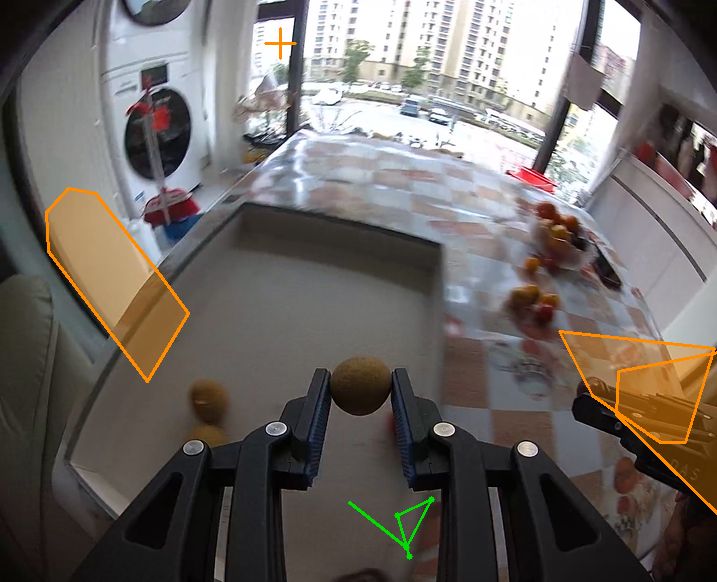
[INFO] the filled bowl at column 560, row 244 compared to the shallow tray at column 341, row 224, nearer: The shallow tray
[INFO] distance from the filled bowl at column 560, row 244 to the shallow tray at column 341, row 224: 28.8 cm
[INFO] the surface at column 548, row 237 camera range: 30.6 cm
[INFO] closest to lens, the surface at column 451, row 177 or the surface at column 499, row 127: The surface at column 451, row 177
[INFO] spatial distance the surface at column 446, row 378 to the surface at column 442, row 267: 9.2 cm
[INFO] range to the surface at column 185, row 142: 109.1 cm
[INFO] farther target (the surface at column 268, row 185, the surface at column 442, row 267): The surface at column 268, row 185
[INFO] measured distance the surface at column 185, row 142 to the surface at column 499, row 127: 311.4 cm
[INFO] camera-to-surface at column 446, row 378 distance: 19.7 cm
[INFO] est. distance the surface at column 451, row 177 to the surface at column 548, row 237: 23.4 cm
